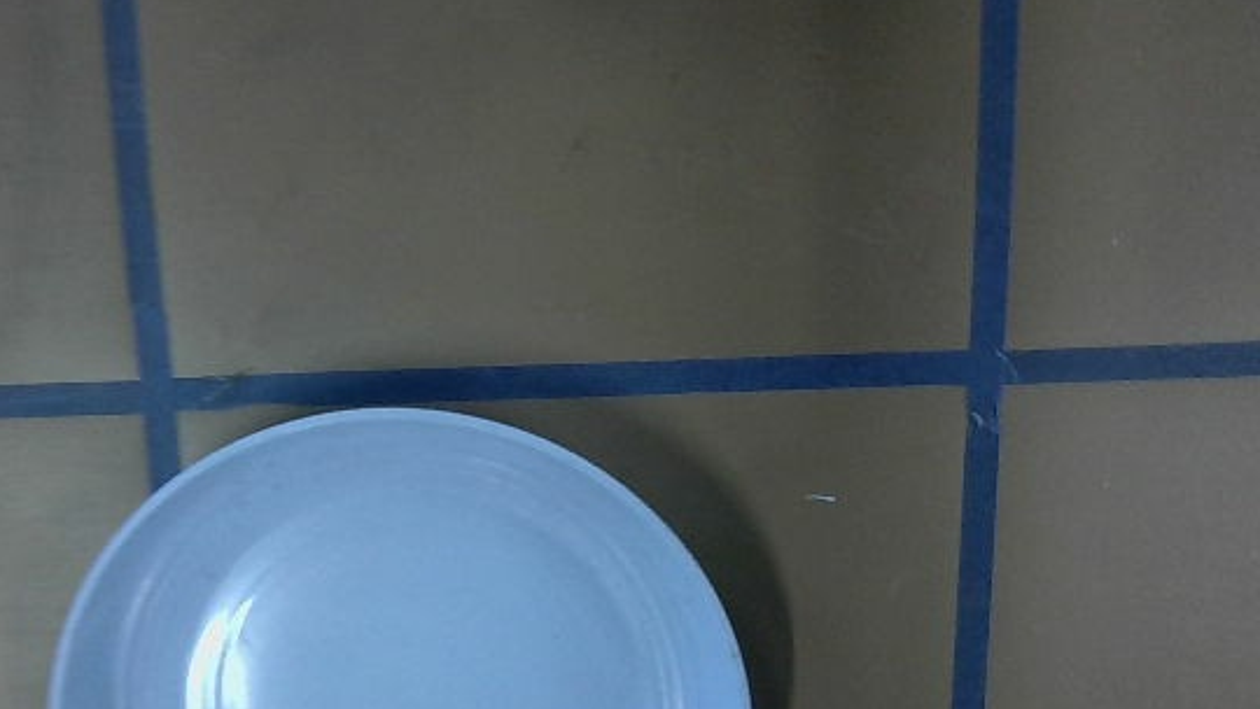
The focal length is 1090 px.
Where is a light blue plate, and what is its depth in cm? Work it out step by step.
Pixel: (407, 605)
Endpoints: (54, 682), (745, 682)
Size in pixels = 745 - 54 = 691 px
Real size: about 19.7 cm
Depth = focal length * real size / size in pixels = 1090 * 19.7 / 691 = 31.1 cm
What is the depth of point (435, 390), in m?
0.32
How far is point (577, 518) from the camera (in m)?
0.31
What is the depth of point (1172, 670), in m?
0.32
